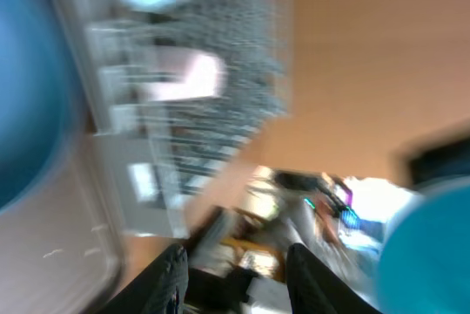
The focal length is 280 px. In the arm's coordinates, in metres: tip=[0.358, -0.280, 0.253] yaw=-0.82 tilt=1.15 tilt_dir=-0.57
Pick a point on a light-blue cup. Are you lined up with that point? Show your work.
Light-blue cup: at (14, 82)
Going straight down, the gripper lands: left of the image
Gap right in the image ~ 0.080 m
Gap up in the image ~ 0.061 m
Image right, in the arm's axes = (cos(yaw), sin(yaw)) = (cos(-0.82), sin(-0.82)) = (0.682, -0.731)
Image up, in the arm's axes = (-sin(yaw), cos(yaw)) = (0.731, 0.682)
Move = gap right * image right + gap up * image up = 0.080 * (0.682, -0.731) + 0.061 * (0.731, 0.682) = (0.099, -0.017) m
Goal = tip + move = (0.358, -0.280) + (0.099, -0.017) = (0.457, -0.297) m
Distance to move = sqrt(0.099**2 + (-0.017)**2) = 0.100 m
Lined up (within 0.02 m)? 0.100 >= 0.02, so no
